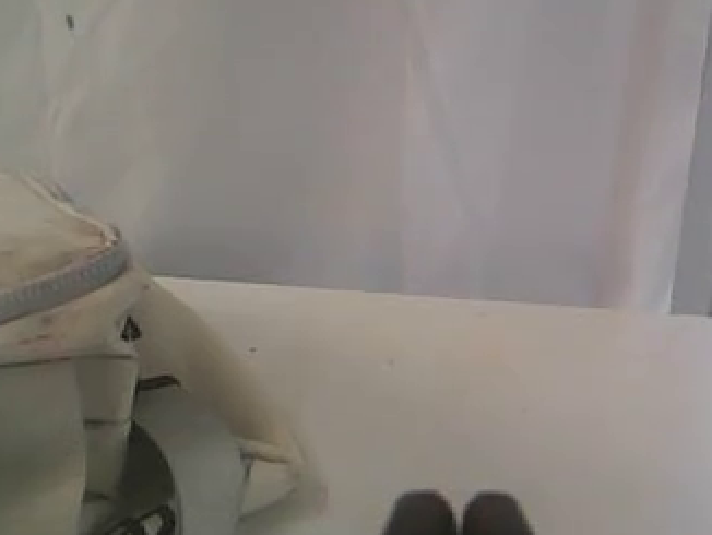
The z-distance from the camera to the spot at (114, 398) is 45.9cm.
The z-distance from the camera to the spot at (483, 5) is 75.2cm.
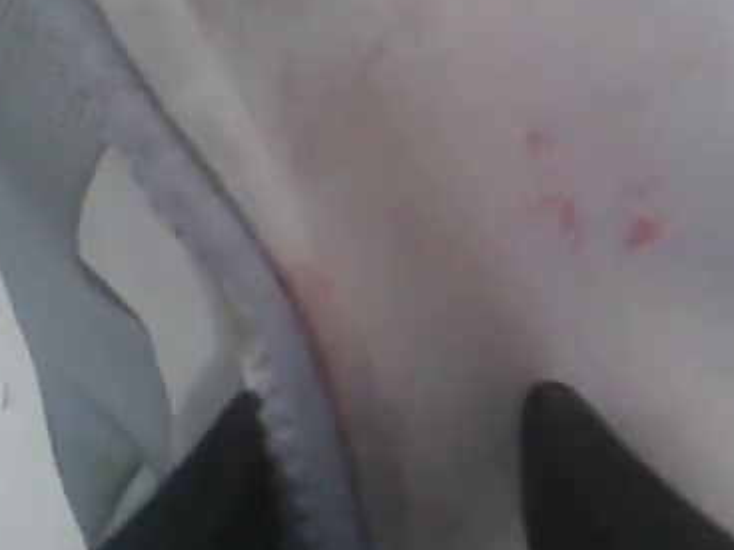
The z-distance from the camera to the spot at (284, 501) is 10.6cm.
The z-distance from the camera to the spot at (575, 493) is 9.6cm.
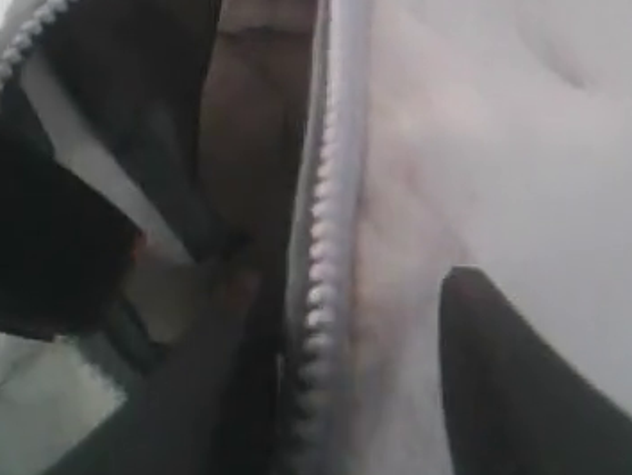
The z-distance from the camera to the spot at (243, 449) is 9.7cm.
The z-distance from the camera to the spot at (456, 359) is 10.7cm.
